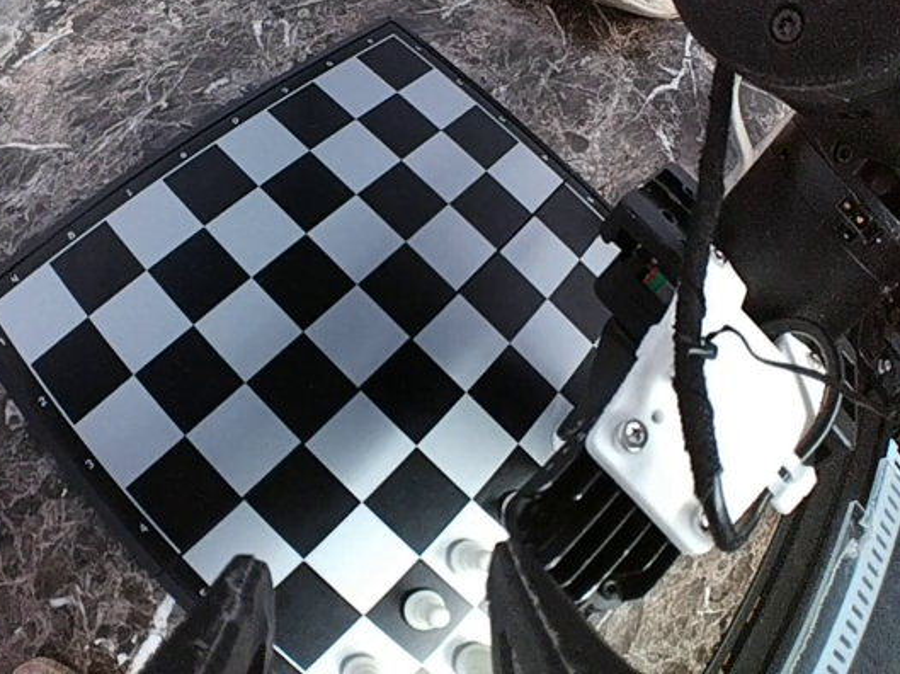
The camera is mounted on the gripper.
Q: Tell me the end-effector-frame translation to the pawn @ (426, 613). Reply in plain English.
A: Estimate: 2 centimeters to the right, 11 centimeters down and 6 centimeters forward.
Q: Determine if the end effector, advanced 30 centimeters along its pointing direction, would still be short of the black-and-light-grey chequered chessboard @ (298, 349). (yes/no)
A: no
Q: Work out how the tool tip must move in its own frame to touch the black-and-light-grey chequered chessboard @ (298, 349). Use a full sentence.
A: It's 3 centimeters to the left, 4 centimeters down and 14 centimeters forward in the gripper's frame.
